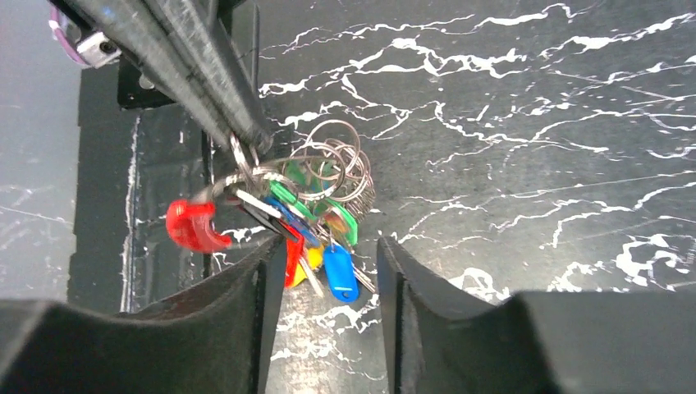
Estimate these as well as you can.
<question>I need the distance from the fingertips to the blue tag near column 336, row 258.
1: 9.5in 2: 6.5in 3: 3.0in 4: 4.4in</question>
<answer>4</answer>
